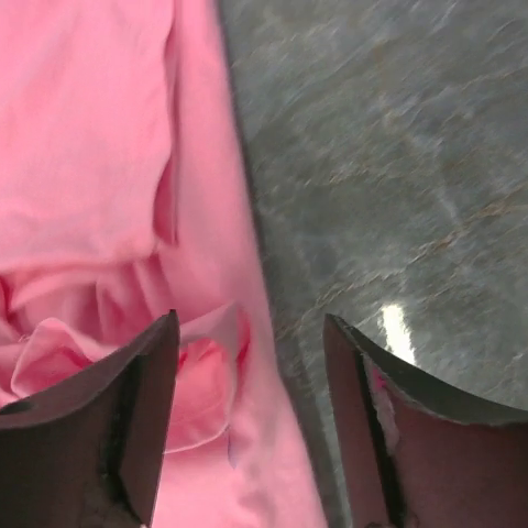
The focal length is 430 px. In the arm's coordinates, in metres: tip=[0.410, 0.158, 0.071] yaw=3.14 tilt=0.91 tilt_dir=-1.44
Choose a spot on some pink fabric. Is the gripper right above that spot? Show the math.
Pink fabric: at (78, 208)
Spot straight below the gripper: (269, 313)
Gap right in the image ≈ -0.087 m
Gap up in the image ≈ 0.049 m
Image right, in the arm's axes = (cos(yaw), sin(yaw)) = (cos(3.14), sin(3.14)) = (-1.000, 0.002)
Image up, in the arm's axes = (-sin(yaw), cos(yaw)) = (-0.002, -1.000)
Move = gap right × image right + gap up × image up = -0.087 × (-1.000, 0.002) + 0.049 × (-0.002, -1.000) = (0.087, -0.049) m
Goal = tip + move = (0.410, 0.158) + (0.087, -0.049) = (0.497, 0.109) m
Distance to move = √(0.087² + (-0.049)²) = 0.100 m
Lined up (within 0.02 m)? 0.100 ≥ 0.02, so no
